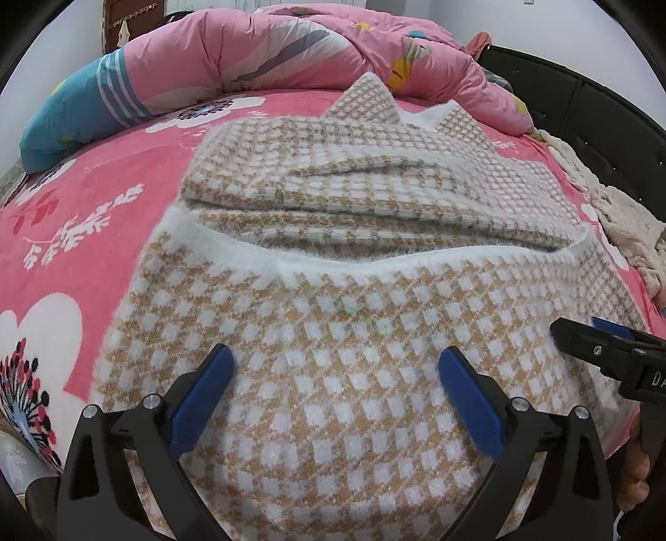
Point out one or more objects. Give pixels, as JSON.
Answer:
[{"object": "pink floral bedsheet", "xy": [104, 199]}]

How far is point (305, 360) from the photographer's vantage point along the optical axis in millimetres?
101

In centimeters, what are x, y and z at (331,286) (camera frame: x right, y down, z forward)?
(0.0, 0.3, 11.9)

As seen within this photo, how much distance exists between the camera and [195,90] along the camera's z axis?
1.419ft

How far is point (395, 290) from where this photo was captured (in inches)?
4.75

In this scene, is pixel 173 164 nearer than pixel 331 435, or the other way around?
pixel 331 435

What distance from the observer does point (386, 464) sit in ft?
0.26

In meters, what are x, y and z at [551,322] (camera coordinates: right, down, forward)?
(0.129, 0.025, 0.109)

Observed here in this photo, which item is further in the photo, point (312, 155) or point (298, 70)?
point (298, 70)

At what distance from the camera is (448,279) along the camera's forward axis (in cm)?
12.4

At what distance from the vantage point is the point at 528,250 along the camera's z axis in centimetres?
13.6

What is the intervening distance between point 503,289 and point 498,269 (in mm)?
14

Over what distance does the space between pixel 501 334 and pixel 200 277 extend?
0.15 metres

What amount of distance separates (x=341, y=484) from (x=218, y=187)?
0.543 feet

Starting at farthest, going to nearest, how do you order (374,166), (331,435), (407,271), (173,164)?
1. (173,164)
2. (374,166)
3. (407,271)
4. (331,435)

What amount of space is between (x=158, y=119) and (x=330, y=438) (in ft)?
2.23

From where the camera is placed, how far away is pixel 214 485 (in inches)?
2.62

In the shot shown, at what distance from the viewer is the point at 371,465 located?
0.08 m
